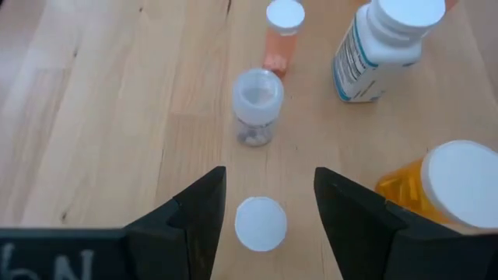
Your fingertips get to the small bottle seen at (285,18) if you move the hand 15mm right, 73mm up and 93mm forward.
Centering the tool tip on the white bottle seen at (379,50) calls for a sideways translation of 74mm right.
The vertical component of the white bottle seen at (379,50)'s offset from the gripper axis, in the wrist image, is 53mm up.
